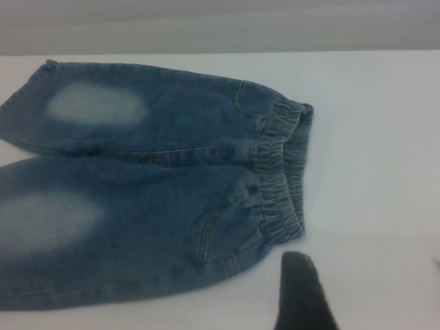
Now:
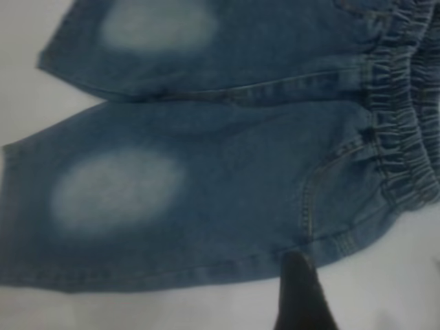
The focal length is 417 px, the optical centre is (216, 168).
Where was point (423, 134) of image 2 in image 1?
[291, 192]
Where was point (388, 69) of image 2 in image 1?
[268, 148]
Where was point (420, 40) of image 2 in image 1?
[291, 135]
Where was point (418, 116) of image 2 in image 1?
[287, 181]
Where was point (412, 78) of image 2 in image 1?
[284, 156]
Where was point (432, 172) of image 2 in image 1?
[295, 215]
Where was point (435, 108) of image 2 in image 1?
[299, 177]
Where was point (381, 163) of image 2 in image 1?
[261, 209]
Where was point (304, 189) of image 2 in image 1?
[203, 226]
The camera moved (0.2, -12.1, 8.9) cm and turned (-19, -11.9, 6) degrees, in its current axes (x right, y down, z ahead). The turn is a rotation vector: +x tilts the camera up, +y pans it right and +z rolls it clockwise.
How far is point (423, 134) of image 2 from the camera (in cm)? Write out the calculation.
Same point in image 1: (291, 192)
Lens distortion: small
Corrected for the turn = (291, 192) rotated by (19, 11.9, -6) degrees = (386, 33)
Parallax in y = 33 - 134 = -101 px
Pixels from centre = 33 - 168 = -135 px
Depth = (focal length * move down - pixels from centre * move ahead) / parallax = (417 * (-12.1) - (-135) * 8.9) / (-101) = (-5045.7 - (-1201.5)) / (-101) = -3844.2 / (-101) = 38.1 cm
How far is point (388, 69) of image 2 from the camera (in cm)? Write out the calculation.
Same point in image 1: (268, 148)
Lens distortion: small
Corrected for the turn = (268, 148) rotated by (19, 11.9, -6) degrees = (358, -15)
Parallax in y = -15 - 69 = -84 px
Pixels from centre = -15 - 168 = -183 px
Depth = (focal length * move down - pixels from centre * move ahead) / parallax = (417 * (-12.1) - (-183) * 8.9) / (-84) = (-5045.7 - (-1628.7)) / (-84) = -3417 / (-84) = 40.7 cm
